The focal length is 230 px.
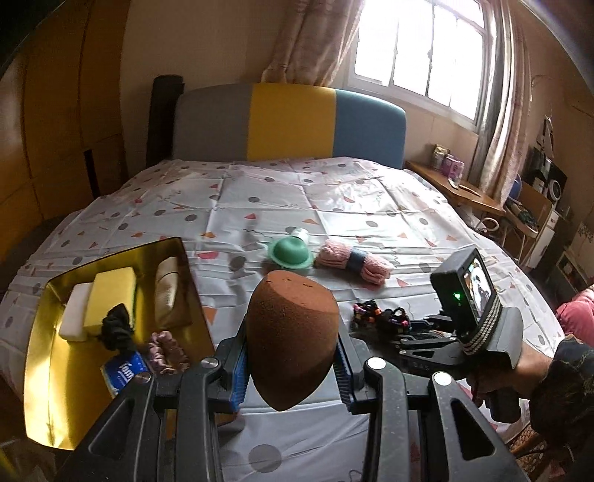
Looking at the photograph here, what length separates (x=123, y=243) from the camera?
0.379 metres

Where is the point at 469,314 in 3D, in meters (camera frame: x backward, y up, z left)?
(-0.145, -0.047, -0.149)

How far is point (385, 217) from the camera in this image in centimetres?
55.5

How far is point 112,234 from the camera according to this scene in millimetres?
400

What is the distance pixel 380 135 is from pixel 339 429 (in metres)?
1.115

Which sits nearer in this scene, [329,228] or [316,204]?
[329,228]

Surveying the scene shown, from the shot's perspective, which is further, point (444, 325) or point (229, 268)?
point (229, 268)

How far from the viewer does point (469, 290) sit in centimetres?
14.9

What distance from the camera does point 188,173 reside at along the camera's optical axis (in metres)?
0.669

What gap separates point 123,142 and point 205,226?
1286mm

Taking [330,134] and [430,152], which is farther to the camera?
[430,152]

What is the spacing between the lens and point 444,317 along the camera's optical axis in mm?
240

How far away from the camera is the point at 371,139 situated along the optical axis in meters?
0.917

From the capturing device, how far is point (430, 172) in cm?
107.7

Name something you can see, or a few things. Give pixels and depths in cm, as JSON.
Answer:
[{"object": "brown sponge", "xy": [291, 334], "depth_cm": 8.4}]

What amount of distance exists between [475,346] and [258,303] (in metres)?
0.187

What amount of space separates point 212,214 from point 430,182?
3.540 feet

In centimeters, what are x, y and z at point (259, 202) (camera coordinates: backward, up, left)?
(-55.4, 14.0, 8.1)
